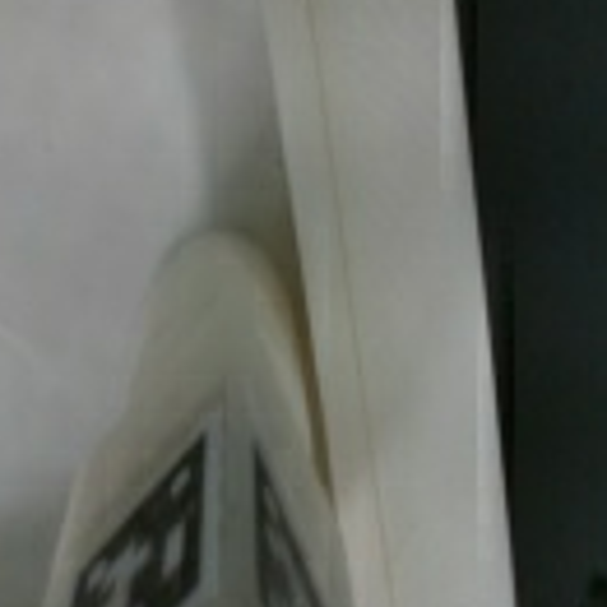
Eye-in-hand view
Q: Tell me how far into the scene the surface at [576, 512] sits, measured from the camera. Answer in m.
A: ~0.160 m
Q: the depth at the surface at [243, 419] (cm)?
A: ~9.6 cm
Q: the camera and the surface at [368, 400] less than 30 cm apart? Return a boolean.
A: True
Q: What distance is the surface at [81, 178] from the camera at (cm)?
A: ~13.5 cm
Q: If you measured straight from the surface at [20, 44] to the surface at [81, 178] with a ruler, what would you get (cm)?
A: ~1.8 cm
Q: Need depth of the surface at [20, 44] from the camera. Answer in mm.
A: ~129 mm
